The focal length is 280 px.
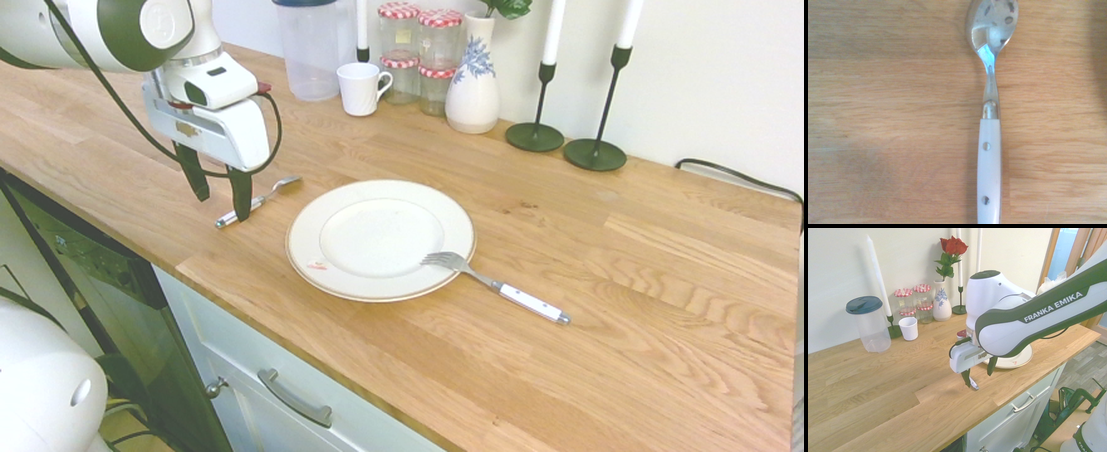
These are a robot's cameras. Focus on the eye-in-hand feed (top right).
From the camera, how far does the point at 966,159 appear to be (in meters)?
0.181

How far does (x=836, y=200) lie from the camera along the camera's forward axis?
0.178 metres

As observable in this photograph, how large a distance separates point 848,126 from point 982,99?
87mm

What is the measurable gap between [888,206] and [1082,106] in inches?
5.46

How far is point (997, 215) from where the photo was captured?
0.536 ft

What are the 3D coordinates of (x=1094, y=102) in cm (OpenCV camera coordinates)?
(8.8, -0.4, 18.4)

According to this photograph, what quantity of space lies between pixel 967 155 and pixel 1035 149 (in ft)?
0.143

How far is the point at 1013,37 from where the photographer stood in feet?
0.609

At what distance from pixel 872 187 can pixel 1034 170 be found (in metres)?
0.102

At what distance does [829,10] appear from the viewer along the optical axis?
18.4 centimetres

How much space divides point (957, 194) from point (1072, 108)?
0.092 meters

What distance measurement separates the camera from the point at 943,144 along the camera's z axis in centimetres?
18.1

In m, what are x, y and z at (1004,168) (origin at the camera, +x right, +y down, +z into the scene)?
(0.030, 0.038, 0.181)

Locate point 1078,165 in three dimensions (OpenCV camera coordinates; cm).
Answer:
(7.7, 3.6, 18.2)

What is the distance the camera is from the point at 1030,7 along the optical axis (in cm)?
18.7

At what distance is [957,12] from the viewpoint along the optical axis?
186mm

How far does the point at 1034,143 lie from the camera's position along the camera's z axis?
0.597 feet
